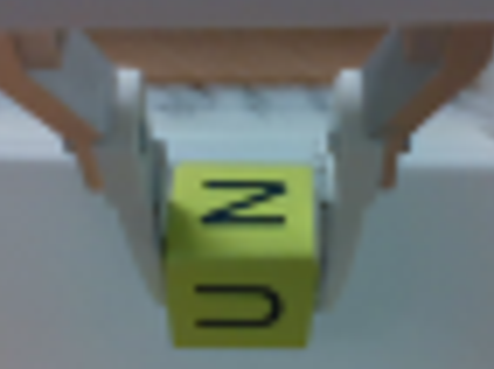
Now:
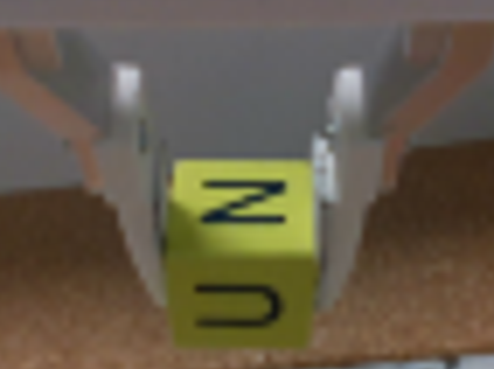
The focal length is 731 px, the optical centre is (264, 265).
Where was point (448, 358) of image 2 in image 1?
[202, 88]
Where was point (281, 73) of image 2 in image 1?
out of view
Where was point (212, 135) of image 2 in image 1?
out of view
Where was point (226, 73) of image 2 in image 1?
out of view
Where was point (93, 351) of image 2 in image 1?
out of view
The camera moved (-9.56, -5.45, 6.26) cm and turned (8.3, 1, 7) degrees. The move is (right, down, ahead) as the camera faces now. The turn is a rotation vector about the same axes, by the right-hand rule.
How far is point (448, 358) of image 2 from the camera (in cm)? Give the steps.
Match in image 1: (202, 88)
Lens distortion: small
With the camera's turn undone = (202, 88) rotated by (-8.3, -1, -7) degrees = (176, 206)
Disparity in x = 176 - 448 = -272 px
Pixels from centre = 176 - 264 = -88 px
Depth = (focal length * move right - pixels from centre * move ahead) / disparity = (731 * (-9.56) - (-88) * 6.26) / (-272) = (-6988.36 - (-550.88)) / (-272) = -6437.48 / (-272) = 23.7 cm
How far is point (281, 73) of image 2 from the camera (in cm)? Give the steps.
Match in image 1: out of view, so can't triangulate
Depth ≈ 55.0 cm
